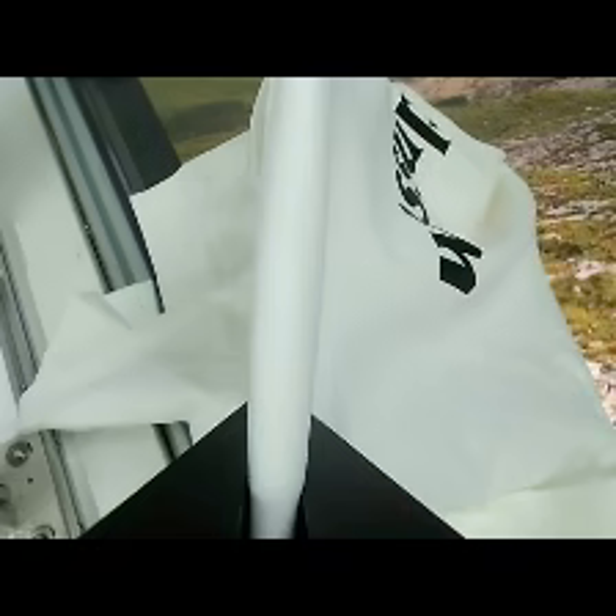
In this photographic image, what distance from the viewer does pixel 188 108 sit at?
633 mm

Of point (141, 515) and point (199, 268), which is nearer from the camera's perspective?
point (141, 515)

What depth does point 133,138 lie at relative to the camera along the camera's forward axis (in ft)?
2.093

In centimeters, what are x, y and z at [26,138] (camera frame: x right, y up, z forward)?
(-26.2, 21.9, 68.7)

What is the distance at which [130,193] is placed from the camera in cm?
60.8

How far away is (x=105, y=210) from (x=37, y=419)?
0.222 meters

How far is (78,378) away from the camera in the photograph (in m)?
0.520

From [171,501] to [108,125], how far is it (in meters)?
0.602

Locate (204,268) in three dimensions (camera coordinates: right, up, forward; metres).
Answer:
(-0.054, 0.063, 0.549)

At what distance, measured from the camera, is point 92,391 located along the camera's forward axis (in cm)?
51.1

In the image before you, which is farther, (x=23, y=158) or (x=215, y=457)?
(x=23, y=158)

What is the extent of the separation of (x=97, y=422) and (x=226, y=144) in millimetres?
285

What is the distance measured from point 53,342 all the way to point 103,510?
0.446 meters

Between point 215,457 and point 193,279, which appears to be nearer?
point 215,457

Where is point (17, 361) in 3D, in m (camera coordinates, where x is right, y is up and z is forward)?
(-0.222, -0.019, 0.562)

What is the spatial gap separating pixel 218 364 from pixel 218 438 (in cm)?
33.6

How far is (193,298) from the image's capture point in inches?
20.93

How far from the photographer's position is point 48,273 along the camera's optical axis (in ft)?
1.983

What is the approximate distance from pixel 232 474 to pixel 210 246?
430 millimetres

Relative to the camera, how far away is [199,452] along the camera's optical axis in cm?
15.3

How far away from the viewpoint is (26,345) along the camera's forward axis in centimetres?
56.7
